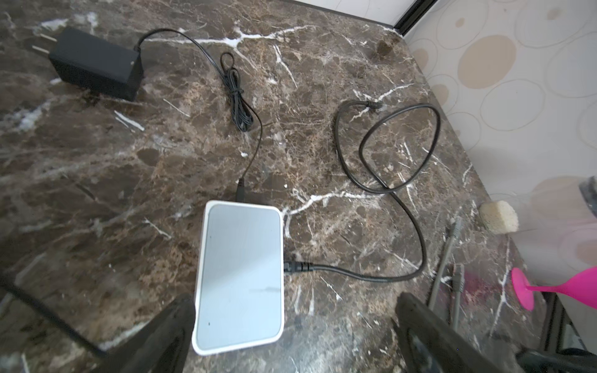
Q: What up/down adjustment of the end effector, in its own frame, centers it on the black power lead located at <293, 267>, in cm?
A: down 6.9 cm
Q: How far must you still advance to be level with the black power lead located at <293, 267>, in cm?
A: approximately 8.7 cm
